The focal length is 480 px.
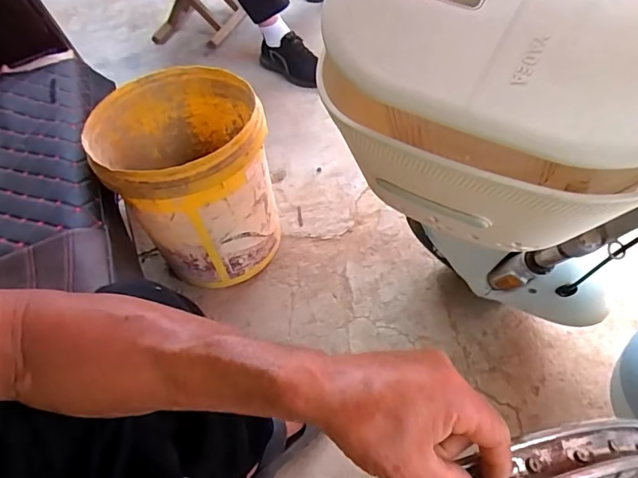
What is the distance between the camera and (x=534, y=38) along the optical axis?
31.9cm

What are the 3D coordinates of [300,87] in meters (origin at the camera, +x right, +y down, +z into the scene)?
(-0.056, -0.472, 1.478)

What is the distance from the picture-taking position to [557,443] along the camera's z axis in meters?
0.34

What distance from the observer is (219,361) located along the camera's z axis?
317 mm

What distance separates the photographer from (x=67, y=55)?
112.6 cm

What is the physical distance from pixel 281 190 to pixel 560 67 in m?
0.96

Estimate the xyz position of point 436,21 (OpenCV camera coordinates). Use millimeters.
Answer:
(89, -163, 347)

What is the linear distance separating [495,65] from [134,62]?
165.9 cm

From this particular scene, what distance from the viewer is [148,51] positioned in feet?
5.55

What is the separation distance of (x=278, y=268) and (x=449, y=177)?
2.525ft

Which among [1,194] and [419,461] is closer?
[419,461]

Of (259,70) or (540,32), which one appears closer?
(540,32)

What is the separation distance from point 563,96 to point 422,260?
2.476ft

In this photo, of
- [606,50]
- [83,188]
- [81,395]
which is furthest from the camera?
[83,188]

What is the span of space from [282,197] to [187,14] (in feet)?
3.09

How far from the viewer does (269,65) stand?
5.030ft

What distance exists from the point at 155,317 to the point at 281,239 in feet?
2.57

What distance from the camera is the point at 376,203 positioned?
46.00 inches

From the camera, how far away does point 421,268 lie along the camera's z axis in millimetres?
1025

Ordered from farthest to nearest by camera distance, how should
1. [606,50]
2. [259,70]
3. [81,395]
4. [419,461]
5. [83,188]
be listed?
[259,70]
[83,188]
[81,395]
[606,50]
[419,461]

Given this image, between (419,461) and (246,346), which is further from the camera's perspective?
(246,346)

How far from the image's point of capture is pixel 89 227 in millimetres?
773

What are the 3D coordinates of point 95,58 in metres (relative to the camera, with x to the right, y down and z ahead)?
(-0.787, -0.642, 1.731)
